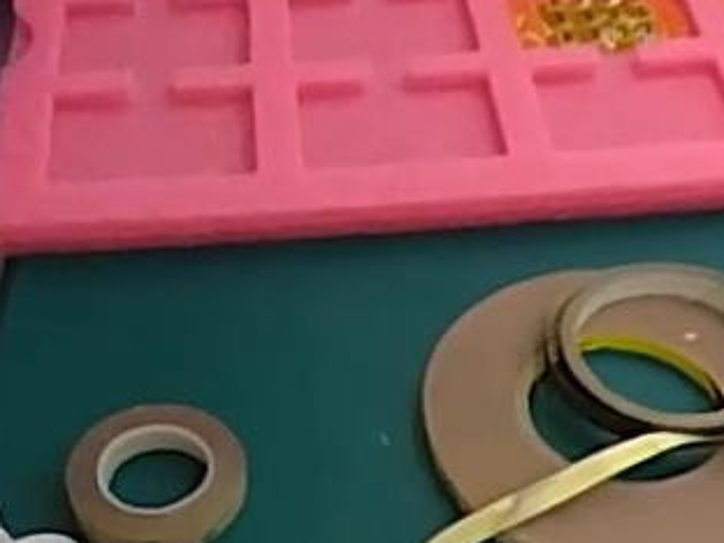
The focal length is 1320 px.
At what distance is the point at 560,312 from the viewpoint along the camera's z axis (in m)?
0.54

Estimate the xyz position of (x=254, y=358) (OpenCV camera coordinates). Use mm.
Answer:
(-44, 36, 545)

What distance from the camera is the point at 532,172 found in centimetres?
59.4

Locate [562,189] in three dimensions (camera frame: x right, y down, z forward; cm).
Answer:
(9.1, -3.7, 59.6)

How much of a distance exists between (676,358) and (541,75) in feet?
0.63

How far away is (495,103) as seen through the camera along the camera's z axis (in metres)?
0.64

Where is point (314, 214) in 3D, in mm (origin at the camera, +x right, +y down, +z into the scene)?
(-21, -25, 592)

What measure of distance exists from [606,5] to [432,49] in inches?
3.98

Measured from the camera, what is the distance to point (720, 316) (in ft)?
1.75

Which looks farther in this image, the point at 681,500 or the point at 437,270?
the point at 437,270

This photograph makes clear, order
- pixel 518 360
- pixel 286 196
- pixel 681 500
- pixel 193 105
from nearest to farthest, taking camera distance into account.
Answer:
pixel 681 500 < pixel 518 360 < pixel 286 196 < pixel 193 105

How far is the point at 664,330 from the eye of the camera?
1.758 feet

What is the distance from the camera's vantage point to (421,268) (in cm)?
58.1

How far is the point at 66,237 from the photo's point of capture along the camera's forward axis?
0.59 m

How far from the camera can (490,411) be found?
50.2cm

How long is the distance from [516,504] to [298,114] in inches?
10.16

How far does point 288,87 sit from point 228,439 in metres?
0.23

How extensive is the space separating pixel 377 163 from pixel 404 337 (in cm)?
9.8

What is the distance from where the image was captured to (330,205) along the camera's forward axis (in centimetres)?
59.1

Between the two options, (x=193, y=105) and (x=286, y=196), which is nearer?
(x=286, y=196)

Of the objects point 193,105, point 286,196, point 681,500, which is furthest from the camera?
point 193,105

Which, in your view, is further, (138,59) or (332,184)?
(138,59)

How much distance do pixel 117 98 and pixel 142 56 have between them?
0.03 m
